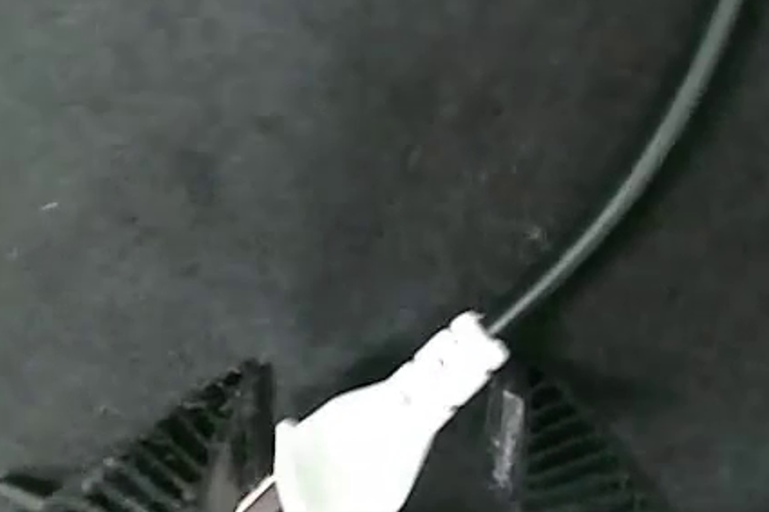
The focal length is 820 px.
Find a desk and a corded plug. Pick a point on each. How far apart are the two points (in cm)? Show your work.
Desk: at (216, 73), depth ≈ 12.4 cm
Corded plug: at (360, 467), depth ≈ 12.0 cm
Gap in the image plane ≈ 6.3 cm
Depth gap = 12.4 − 12.0 = 0.4 cm
Distance = √(gap in the image plane² + depth gap²) = √(6.3² + 0.4²) = 6.3 cm
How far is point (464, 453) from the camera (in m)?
0.129
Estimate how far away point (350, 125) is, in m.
0.120
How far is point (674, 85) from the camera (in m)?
0.105
